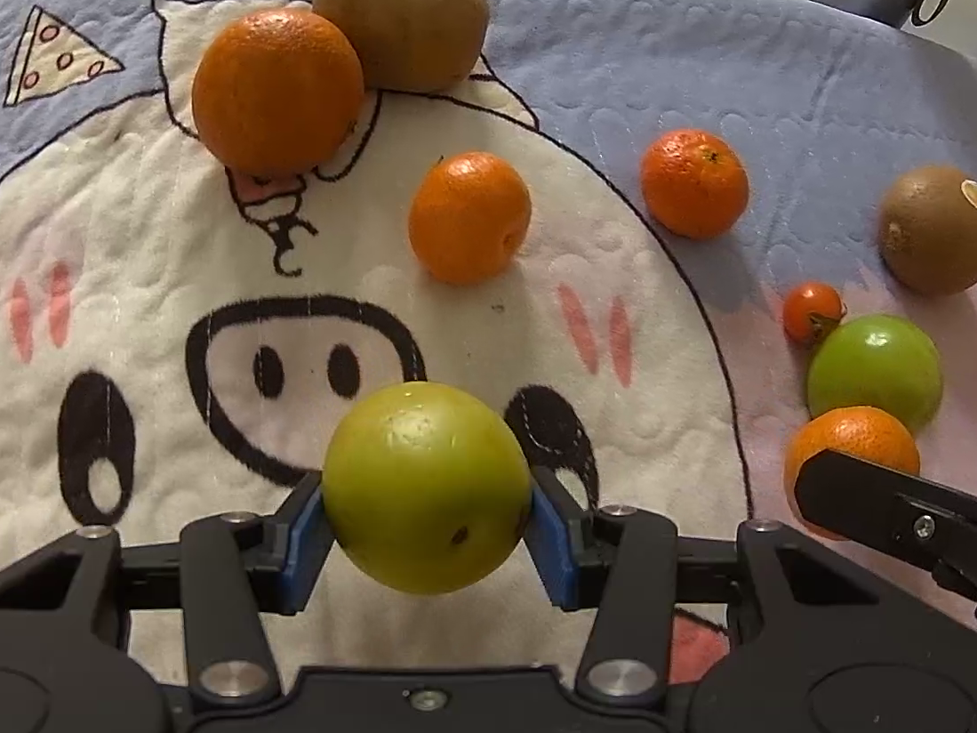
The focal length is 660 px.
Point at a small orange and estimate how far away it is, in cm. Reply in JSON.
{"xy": [470, 212], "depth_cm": 18.9}
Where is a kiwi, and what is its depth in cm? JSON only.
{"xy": [935, 215], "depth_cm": 21.1}
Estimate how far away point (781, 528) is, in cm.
8.9
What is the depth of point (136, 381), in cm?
18.5
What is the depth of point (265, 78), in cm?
18.6
